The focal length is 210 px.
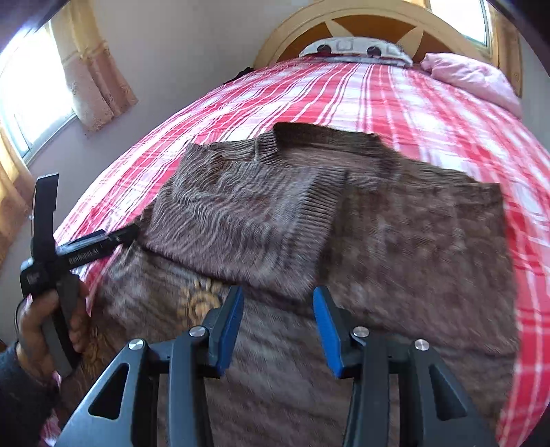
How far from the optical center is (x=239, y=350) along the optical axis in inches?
5.09

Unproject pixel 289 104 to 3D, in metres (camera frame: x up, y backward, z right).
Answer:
(0.289, -0.399, 0.029)

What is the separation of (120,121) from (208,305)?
1.46 m

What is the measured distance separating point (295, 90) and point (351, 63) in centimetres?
58.6

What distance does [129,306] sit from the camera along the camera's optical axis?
165mm

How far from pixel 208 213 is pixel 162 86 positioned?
1.59 meters

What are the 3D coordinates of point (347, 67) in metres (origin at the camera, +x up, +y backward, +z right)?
(0.738, -0.669, 0.307)

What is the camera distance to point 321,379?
10.8 centimetres

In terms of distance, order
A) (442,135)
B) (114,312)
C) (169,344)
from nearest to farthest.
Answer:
1. (169,344)
2. (114,312)
3. (442,135)

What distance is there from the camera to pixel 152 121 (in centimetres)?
114.6

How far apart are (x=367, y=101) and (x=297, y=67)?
67.9cm

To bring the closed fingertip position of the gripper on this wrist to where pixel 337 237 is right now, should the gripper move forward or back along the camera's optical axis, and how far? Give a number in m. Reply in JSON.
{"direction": "forward", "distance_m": 0.033}

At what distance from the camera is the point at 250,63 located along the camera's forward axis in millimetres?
1271

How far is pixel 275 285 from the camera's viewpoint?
0.491ft

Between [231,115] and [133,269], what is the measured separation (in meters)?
0.39

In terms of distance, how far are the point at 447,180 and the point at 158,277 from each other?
313 millimetres

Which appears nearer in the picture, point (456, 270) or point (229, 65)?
point (456, 270)

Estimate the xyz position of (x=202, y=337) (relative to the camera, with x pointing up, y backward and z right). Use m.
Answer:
(-0.038, -0.072, -0.028)

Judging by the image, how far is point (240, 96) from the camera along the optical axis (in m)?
0.57

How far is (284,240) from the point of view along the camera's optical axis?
0.525 ft

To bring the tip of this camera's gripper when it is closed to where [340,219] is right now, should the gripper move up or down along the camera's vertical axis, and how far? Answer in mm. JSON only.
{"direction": "up", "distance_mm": 51}

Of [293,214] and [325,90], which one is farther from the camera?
[325,90]

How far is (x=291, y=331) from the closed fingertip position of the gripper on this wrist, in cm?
2.7

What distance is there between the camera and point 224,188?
231mm

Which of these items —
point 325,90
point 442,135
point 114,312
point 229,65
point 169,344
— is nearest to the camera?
point 169,344

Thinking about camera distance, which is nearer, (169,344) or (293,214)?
(169,344)

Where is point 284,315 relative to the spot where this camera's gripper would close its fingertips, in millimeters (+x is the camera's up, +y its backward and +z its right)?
(-17, -10, 4)
